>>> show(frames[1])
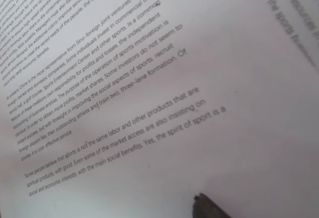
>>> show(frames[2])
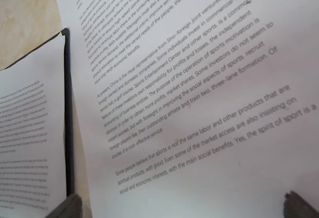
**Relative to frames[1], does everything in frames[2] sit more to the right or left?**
Right

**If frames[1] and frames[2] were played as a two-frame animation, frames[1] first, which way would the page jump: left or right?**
Right

